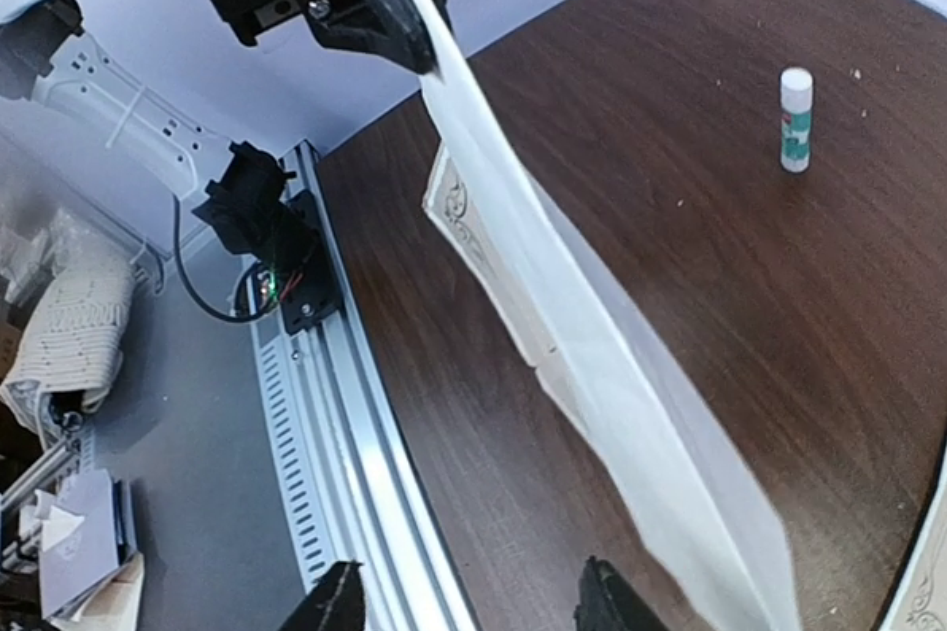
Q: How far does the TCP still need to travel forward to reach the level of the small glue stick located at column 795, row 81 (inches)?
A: Around 11.1 in.
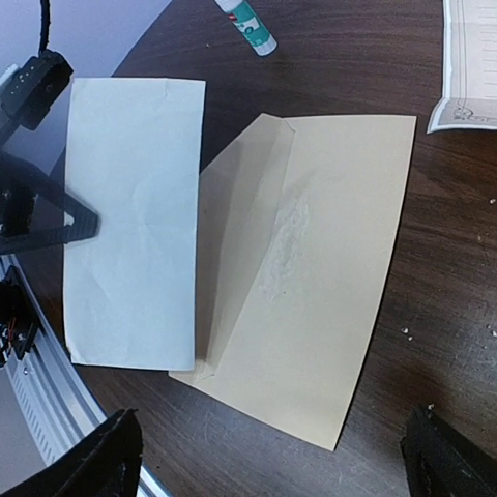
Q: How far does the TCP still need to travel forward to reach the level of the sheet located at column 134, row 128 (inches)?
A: Around 5.8 in.
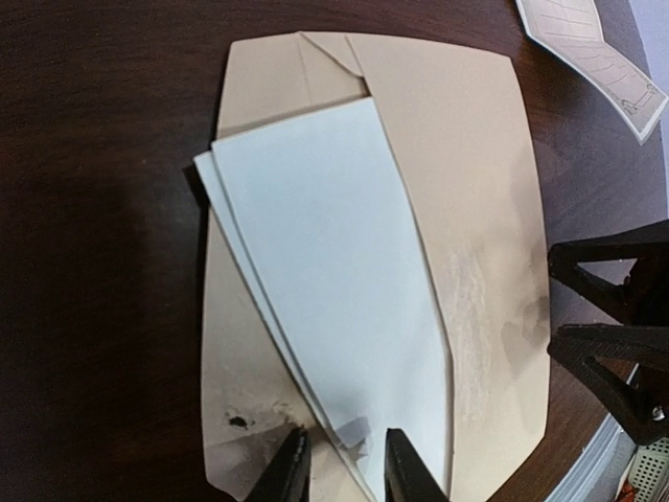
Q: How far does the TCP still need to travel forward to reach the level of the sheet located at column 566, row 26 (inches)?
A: Around 6.4 in.
